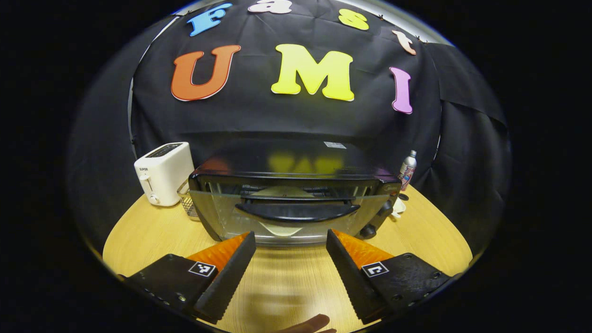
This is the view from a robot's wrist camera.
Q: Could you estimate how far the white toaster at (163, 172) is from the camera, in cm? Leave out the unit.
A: 26.6
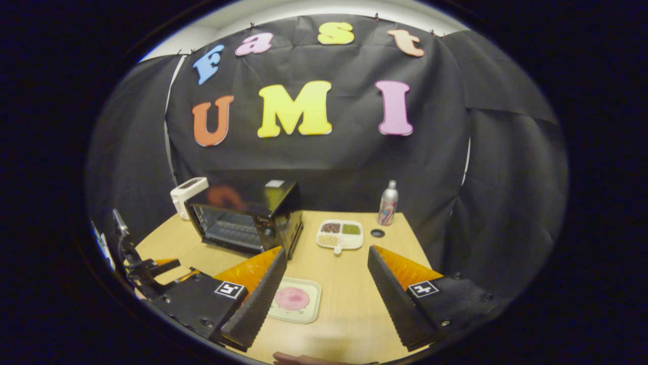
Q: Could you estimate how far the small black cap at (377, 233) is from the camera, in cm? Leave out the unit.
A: 56.4
